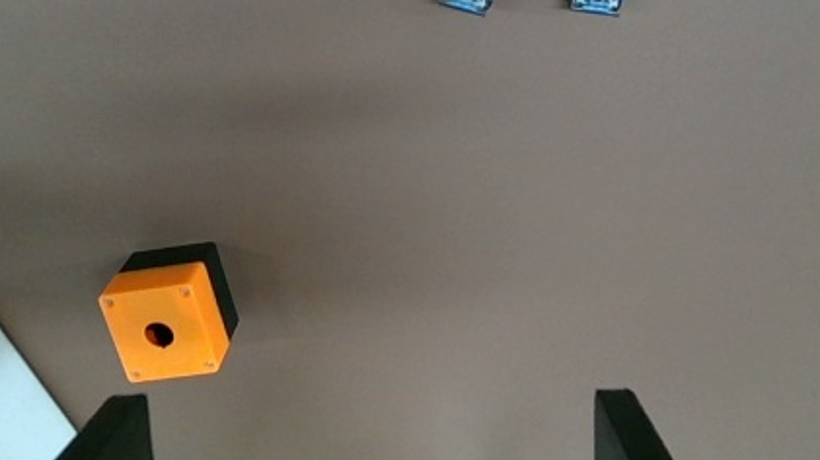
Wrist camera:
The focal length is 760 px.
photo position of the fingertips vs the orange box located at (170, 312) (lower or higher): lower
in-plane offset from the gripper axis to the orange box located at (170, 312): left 17 centimetres, down 12 centimetres
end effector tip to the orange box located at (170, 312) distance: 43 centimetres
